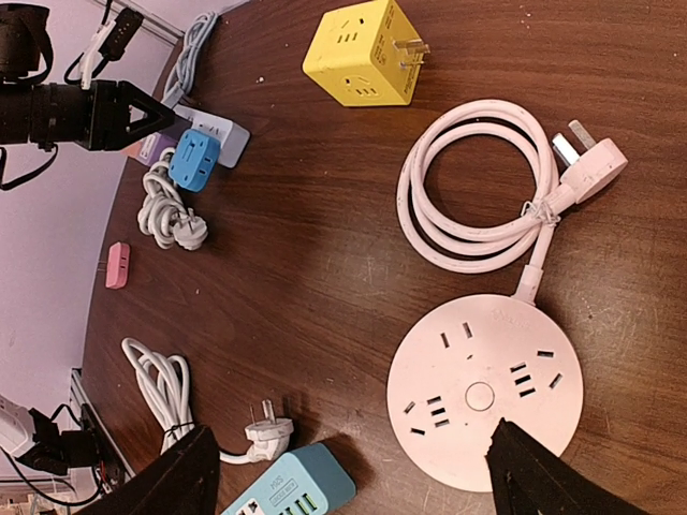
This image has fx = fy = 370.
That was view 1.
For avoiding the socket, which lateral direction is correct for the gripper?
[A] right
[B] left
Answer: [B]
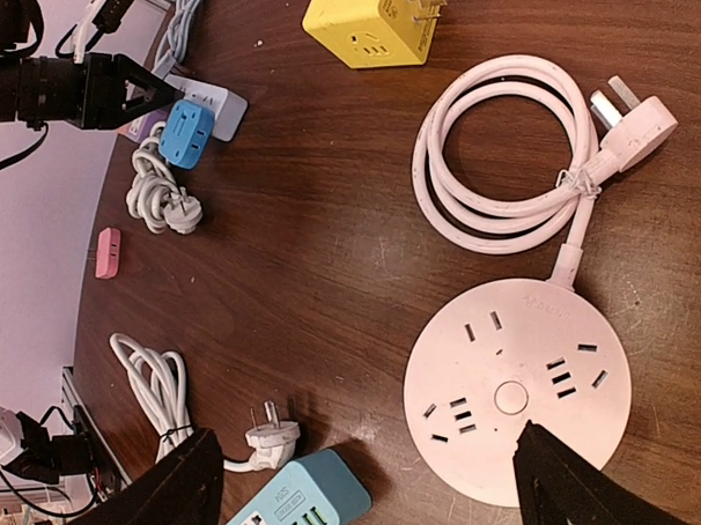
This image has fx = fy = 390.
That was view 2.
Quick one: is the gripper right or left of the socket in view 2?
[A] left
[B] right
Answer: [A]
